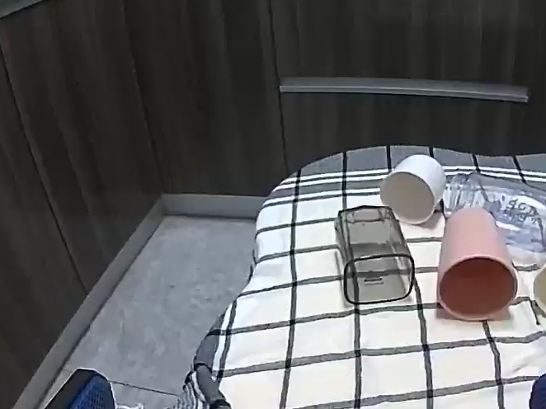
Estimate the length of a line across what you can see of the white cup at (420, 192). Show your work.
Real span ≈ 6.7 cm
Edges: (395, 167), (436, 208)
Span in pixels = √((436 - 395)² + (208 - 167)²) = 58 px
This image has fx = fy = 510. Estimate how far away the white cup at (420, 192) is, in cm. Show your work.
Depth = focal length · real span / span in pixels = 510 · 6.7 / 58 = 58.9 cm
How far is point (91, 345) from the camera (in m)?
1.11
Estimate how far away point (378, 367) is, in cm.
42.6
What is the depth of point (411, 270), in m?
0.52
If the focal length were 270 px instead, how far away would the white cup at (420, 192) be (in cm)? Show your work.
Depth = focal length · real span / span in pixels = 270 · 6.7 / 58 = 31.2 cm
